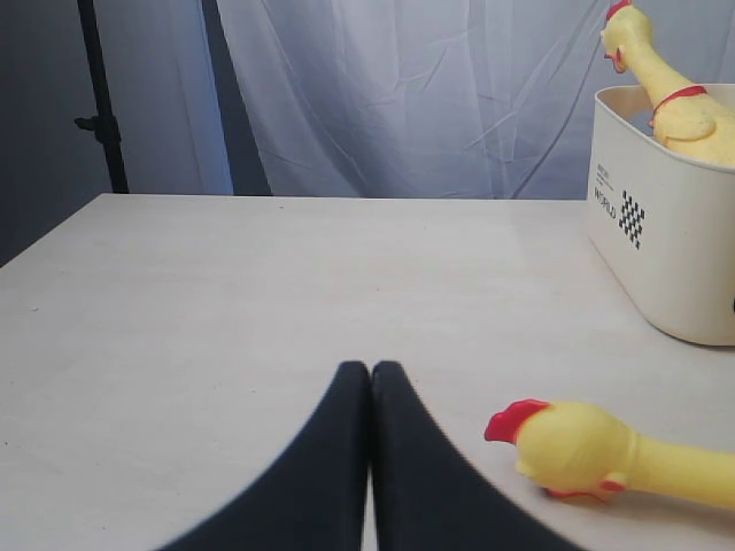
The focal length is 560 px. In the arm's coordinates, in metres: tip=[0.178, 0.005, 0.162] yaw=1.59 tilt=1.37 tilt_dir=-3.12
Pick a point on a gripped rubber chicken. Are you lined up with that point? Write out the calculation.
Gripped rubber chicken: at (578, 450)
Spot straight below the gripper: below the picture
Error right in the picture ≈ 0.107 m
Error up in the picture ≈ 0.110 m
Picture right, in the arm's axes = (cos(yaw), sin(yaw)) = (cos(1.59), sin(1.59)) = (-0.019, 1.000)
Picture up, in the arm's axes = (-sin(yaw), cos(yaw)) = (-1.000, -0.019)
Move = error right × picture right + error up × picture up = 0.107 × (-0.019, 1.000) + 0.110 × (-1.000, -0.019) = (-0.112, 0.105) m
New position = tip + move = (0.178, 0.005) + (-0.112, 0.105) = (0.066, 0.110) m
Distance to move = √((-0.112)² + 0.105²) = 0.154 m
Lined up (within 0.02 m)? 0.154 ≥ 0.02, so no
